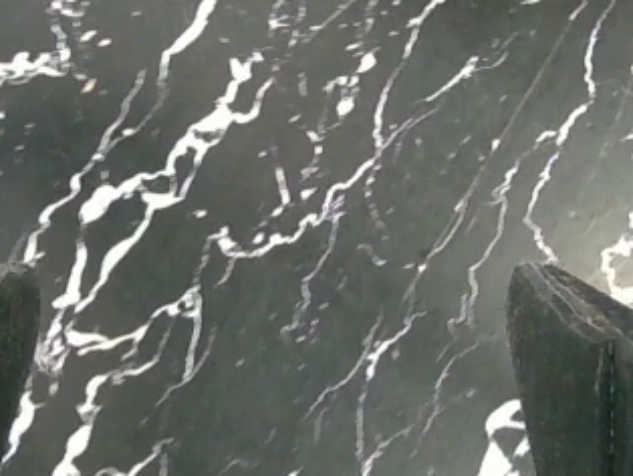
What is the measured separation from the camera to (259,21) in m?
0.374

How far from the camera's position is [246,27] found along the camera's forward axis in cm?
37.6

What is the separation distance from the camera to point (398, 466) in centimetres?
31.5

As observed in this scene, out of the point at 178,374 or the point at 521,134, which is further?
the point at 178,374

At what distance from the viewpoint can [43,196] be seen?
0.399m

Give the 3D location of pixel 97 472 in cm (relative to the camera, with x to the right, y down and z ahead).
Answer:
(-9.8, 10.4, 36.0)

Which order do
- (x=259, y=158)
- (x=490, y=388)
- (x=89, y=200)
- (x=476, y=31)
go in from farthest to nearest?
(x=89, y=200), (x=259, y=158), (x=476, y=31), (x=490, y=388)

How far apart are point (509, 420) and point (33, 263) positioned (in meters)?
0.237

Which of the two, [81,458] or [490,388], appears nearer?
[490,388]

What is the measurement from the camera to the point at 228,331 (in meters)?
0.351

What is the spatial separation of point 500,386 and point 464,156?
0.306ft

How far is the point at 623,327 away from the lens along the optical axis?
10.7 centimetres

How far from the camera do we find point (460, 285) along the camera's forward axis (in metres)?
0.320

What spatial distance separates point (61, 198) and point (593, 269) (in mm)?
252

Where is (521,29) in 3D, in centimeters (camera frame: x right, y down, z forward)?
(8.6, -8.8, 33.0)

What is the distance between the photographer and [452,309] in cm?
31.9

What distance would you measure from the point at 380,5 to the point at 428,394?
0.172m

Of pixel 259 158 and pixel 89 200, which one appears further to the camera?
pixel 89 200

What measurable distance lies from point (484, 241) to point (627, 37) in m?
0.100

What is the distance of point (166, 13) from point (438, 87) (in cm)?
14.8

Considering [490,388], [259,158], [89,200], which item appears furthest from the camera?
[89,200]

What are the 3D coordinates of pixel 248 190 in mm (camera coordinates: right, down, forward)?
(-31, -22, 360)

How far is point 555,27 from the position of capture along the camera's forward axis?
325 millimetres
